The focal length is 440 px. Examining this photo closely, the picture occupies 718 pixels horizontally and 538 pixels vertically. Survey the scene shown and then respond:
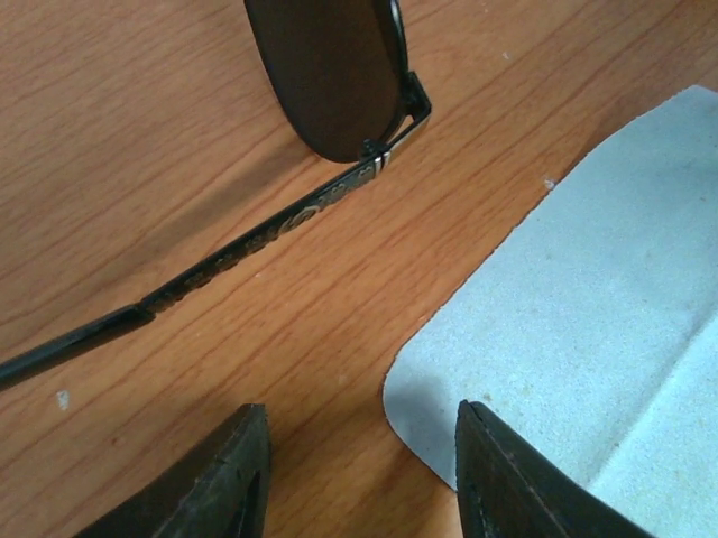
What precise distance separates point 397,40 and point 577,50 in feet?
0.279

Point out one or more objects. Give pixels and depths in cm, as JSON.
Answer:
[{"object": "pale blue cloth", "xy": [595, 325], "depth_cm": 10.9}, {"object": "sunglasses", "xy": [332, 70], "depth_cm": 8.6}]

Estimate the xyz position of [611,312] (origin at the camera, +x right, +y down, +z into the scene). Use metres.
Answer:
(0.065, 0.011, 0.110)

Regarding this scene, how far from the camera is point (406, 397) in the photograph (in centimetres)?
10.2

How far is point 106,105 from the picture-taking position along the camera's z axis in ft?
0.365

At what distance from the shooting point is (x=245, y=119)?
11.3cm

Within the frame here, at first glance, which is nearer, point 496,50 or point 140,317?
point 140,317

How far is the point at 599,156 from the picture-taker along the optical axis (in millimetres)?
119

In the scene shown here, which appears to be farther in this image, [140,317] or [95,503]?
[95,503]

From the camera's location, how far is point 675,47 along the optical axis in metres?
0.128

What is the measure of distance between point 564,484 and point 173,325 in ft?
0.276

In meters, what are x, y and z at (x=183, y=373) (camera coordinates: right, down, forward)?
(-0.039, 0.024, 0.100)

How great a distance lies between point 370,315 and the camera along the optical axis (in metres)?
0.106

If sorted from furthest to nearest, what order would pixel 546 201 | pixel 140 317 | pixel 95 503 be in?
pixel 546 201 → pixel 95 503 → pixel 140 317

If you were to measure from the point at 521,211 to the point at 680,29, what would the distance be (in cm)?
7.9

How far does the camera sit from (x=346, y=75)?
0.273 ft

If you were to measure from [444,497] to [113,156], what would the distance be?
0.114 m

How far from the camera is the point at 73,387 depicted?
0.097 meters
